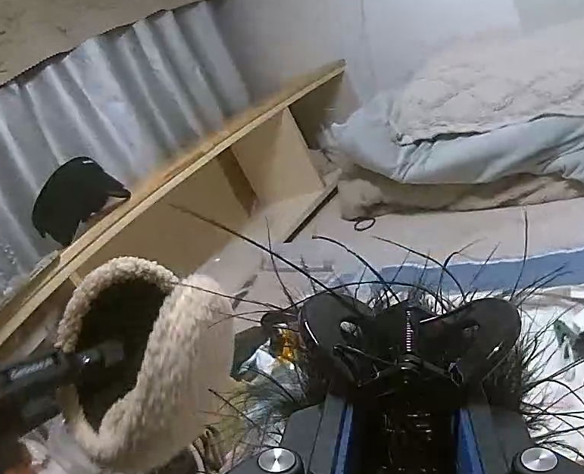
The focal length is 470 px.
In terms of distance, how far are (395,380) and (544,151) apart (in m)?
0.770

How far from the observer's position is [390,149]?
92.7cm

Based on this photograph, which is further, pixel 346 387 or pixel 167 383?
pixel 167 383

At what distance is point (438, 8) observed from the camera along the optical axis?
3.685ft

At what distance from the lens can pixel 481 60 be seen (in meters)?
0.871

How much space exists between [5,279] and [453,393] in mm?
797

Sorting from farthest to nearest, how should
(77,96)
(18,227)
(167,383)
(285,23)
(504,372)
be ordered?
(285,23) → (77,96) → (18,227) → (167,383) → (504,372)

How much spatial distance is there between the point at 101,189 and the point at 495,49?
0.828 metres

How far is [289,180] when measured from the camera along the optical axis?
4.223 ft

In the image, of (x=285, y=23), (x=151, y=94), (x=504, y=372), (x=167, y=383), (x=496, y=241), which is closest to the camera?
(x=504, y=372)

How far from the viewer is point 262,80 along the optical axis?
61.80 inches

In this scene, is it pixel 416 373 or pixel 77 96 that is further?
pixel 77 96

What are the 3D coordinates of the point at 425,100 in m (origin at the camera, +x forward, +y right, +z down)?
(0.905, 0.264, -0.284)

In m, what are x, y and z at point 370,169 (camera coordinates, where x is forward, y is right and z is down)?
(0.953, 0.159, -0.141)

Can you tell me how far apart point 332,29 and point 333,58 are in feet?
0.308

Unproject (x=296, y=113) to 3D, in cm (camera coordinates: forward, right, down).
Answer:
(155.2, 0.5, -41.7)

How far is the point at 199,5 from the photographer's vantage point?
136.1 centimetres

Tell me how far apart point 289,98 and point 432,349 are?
113.8cm

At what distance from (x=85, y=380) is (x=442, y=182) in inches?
29.15

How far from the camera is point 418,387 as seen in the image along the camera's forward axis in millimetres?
104

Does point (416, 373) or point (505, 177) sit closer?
point (416, 373)

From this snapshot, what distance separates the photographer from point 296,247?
106.9 cm

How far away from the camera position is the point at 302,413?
101 millimetres
